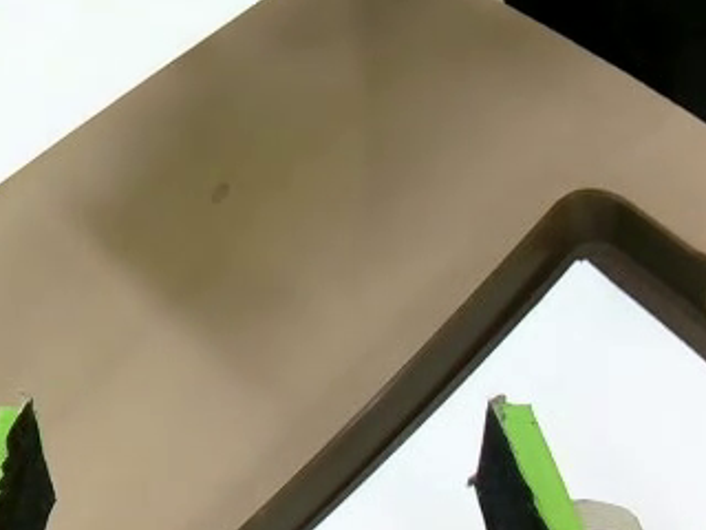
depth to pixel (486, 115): 0.523 meters
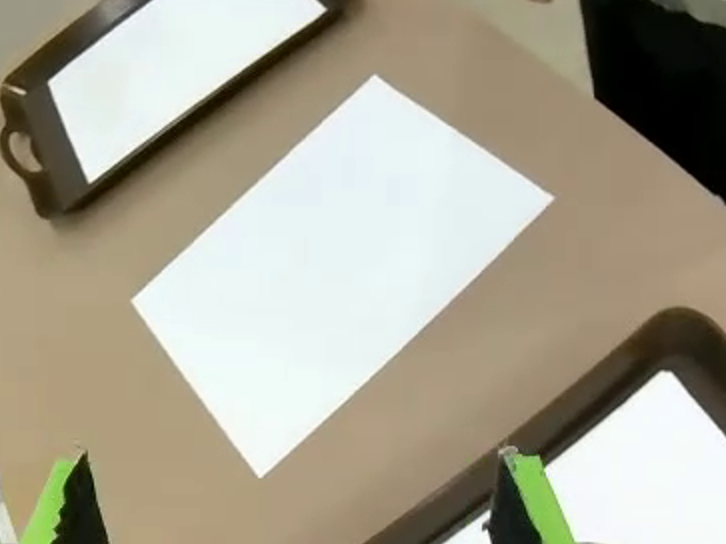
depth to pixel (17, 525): 0.538 meters
